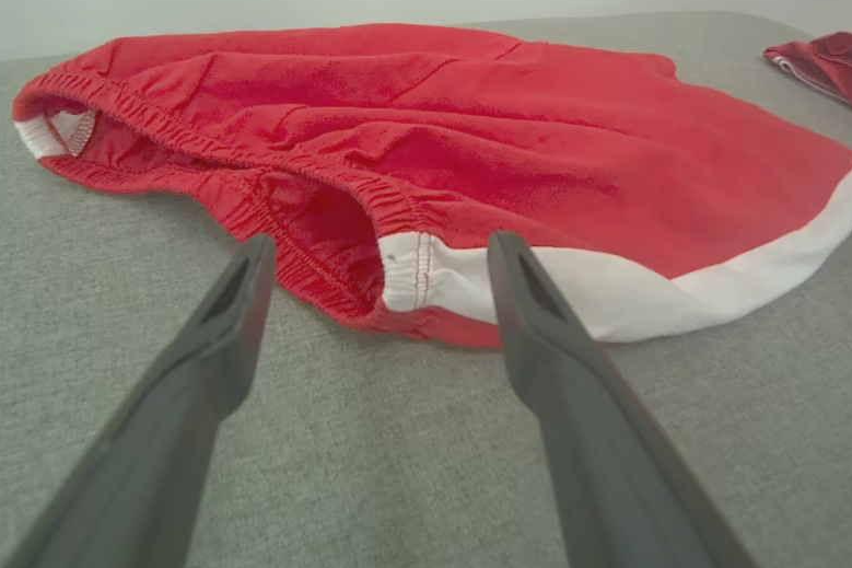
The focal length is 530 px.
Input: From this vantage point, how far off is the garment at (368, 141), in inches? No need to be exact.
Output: 8 in
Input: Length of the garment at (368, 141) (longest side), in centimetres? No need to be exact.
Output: 37 cm
